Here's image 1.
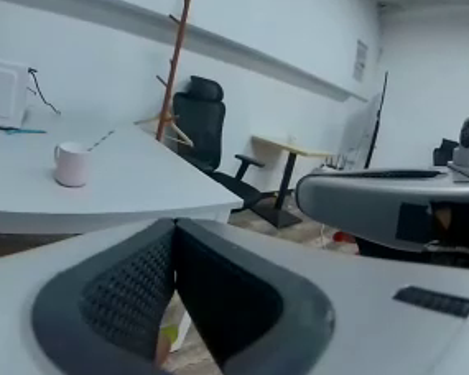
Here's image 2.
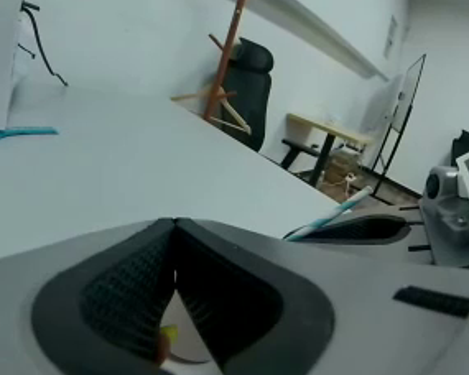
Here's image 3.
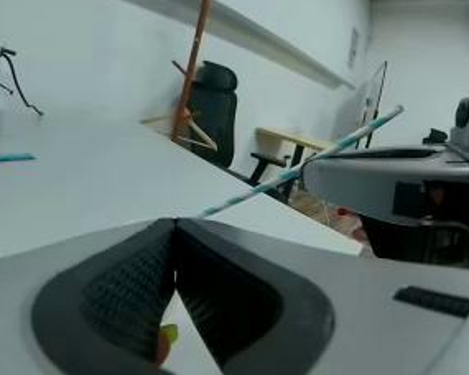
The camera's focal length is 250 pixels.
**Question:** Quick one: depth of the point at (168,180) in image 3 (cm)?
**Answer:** 63cm

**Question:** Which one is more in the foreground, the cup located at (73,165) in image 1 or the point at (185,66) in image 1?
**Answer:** The cup located at (73,165) in image 1

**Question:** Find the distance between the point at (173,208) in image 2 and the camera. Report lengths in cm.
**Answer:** 39cm

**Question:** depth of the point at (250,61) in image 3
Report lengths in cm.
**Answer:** 170cm

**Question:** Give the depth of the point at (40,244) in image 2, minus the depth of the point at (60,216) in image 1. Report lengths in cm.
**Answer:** -21cm

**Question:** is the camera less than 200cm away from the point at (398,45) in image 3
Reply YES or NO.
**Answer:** NO

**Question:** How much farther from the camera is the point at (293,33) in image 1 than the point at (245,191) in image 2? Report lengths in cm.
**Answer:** 152cm

